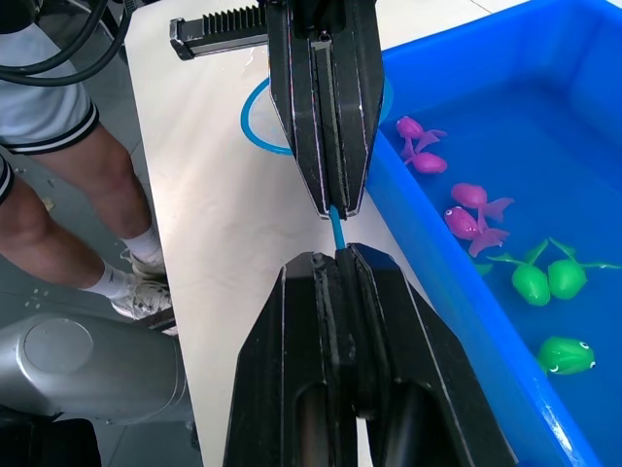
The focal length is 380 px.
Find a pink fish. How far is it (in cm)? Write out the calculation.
Location: (461, 223)
Opposite edges: (445, 211), (491, 245)
Apparent span = sqrt((491 - 445)^2 + (245 - 211)^2) = 57 px
Real span: about 3.4 cm
Distance from the camera = focal length * real span / apparent span = 380 * 3.4 / 57 = 22.7 cm
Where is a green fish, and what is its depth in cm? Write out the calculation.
Location: (562, 355)
Opposite edges: (566, 338), (566, 374)
Apparent span = 374 - 338 = 36 px
Real span: about 1.7 cm
Distance from the camera = focal length * real span / apparent span = 380 * 1.7 / 36 = 17.9 cm
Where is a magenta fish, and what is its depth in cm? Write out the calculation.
Location: (426, 162)
Opposite edges: (404, 149), (441, 172)
Apparent span = sqrt((441 - 404)^2 + (172 - 149)^2) = 44 px
Real span: about 3.1 cm
Distance from the camera = focal length * real span / apparent span = 380 * 3.1 / 44 = 26.8 cm
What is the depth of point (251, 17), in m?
0.127
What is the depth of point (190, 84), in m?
0.421
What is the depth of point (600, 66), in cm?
26.2
